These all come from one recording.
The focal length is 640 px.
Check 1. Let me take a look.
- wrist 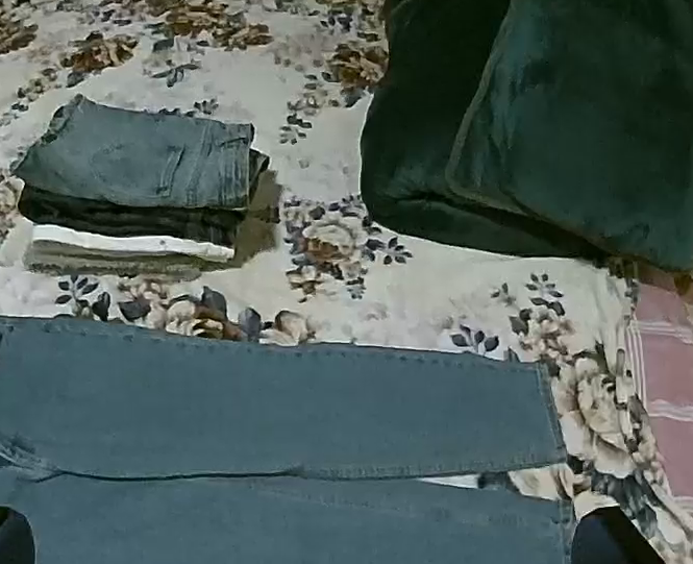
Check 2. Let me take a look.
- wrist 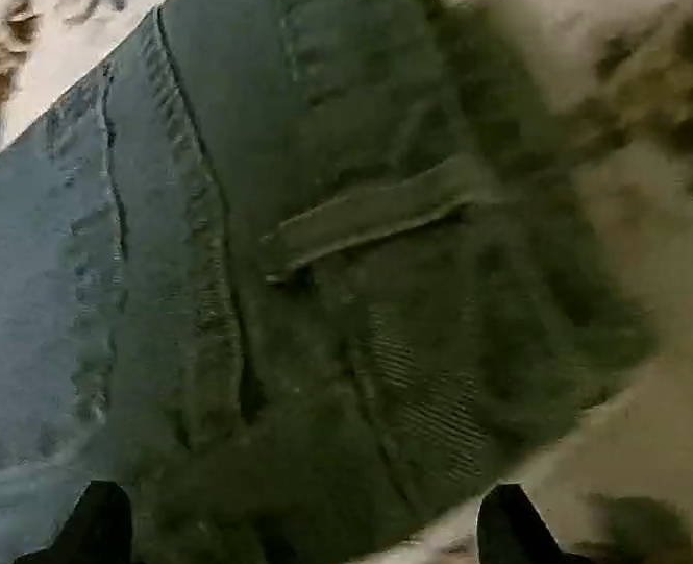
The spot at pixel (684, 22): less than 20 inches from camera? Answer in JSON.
{"answer": true}
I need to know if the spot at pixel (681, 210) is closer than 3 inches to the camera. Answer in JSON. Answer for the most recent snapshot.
{"answer": false}
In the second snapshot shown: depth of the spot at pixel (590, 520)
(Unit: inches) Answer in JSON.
{"answer_in": 8.0}
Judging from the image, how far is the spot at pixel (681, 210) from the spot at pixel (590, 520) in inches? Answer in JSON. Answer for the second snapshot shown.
{"answer_in": 4.5}
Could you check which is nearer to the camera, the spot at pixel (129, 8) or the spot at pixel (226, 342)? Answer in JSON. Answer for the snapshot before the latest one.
{"answer": "spot at pixel (226, 342)"}
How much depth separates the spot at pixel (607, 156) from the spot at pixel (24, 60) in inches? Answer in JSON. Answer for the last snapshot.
{"answer_in": 10.8}
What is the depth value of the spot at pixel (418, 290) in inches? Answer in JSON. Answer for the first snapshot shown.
{"answer_in": 36.5}
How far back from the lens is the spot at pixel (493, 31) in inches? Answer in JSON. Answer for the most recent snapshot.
{"answer_in": 10.2}
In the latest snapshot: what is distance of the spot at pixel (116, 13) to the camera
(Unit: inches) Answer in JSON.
{"answer_in": 16.7}
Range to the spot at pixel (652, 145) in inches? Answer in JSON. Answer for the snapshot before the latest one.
{"answer_in": 34.3}
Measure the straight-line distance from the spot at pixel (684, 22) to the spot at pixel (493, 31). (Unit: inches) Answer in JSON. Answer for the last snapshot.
{"answer_in": 3.3}
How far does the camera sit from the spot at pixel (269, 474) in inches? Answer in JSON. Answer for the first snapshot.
{"answer_in": 28.5}
